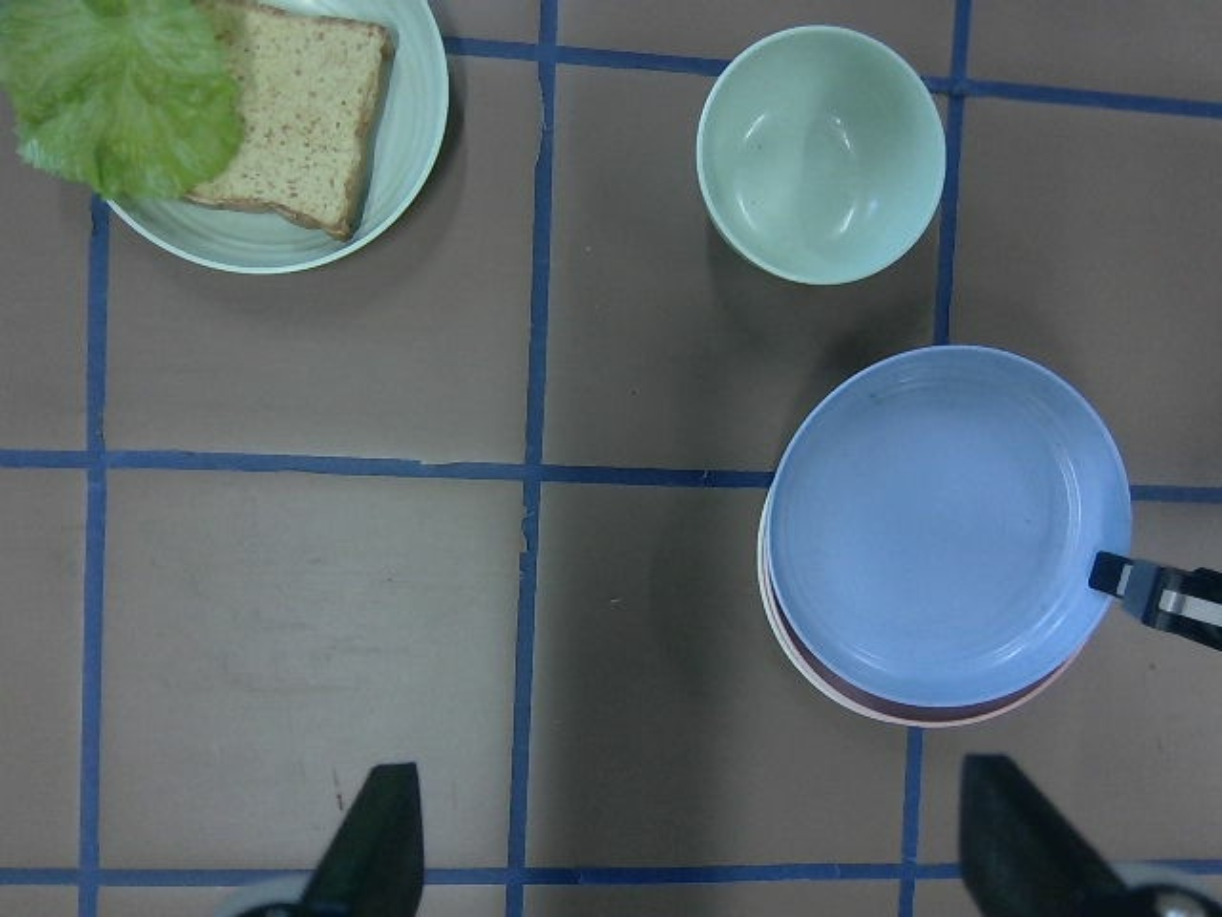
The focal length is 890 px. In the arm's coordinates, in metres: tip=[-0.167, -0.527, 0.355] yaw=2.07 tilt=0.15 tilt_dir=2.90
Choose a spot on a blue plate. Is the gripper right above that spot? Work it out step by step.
Blue plate: at (951, 488)
Going straight down, the gripper lands at: (578, 560)
Gap right in the picture ≈ 0.225 m
Gap up in the picture ≈ 0.038 m
Picture right, in the arm's axes = (cos(yaw), sin(yaw)) = (cos(2.07), sin(2.07)) = (-0.479, 0.878)
Picture up, in the arm's axes = (-sin(yaw), cos(yaw)) = (-0.878, -0.479)
Move = gap right × picture right + gap up × picture up = 0.225 × (-0.479, 0.878) + 0.038 × (-0.878, -0.479) = (-0.141, 0.179) m
Target = tip + move = (-0.167, -0.527) + (-0.141, 0.179) = (-0.308, -0.348) m
Distance to move = √((-0.141)² + 0.179²) = 0.228 m
Lined up (within 0.02 m)? 0.228 ≥ 0.02, so no
